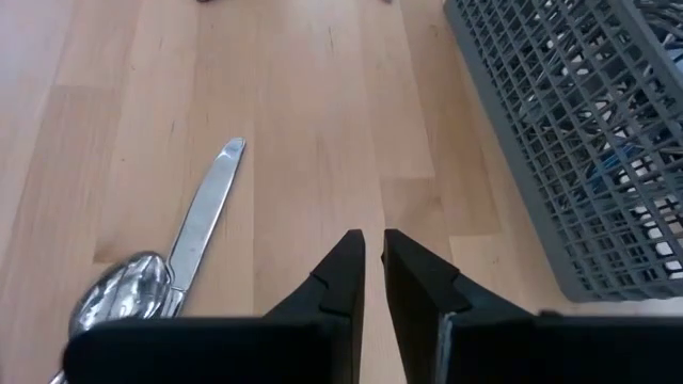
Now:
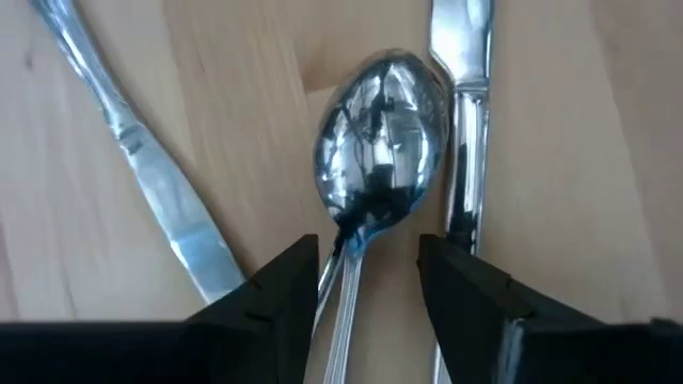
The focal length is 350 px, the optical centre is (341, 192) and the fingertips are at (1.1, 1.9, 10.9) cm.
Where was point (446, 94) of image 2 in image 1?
[167, 284]
